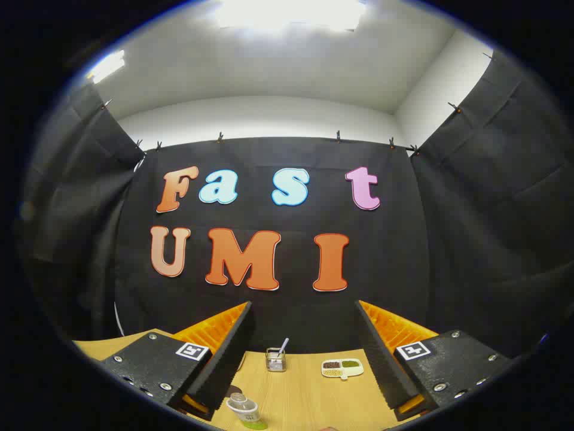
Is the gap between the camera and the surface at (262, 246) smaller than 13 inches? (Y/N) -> N.
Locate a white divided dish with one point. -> (342, 367)
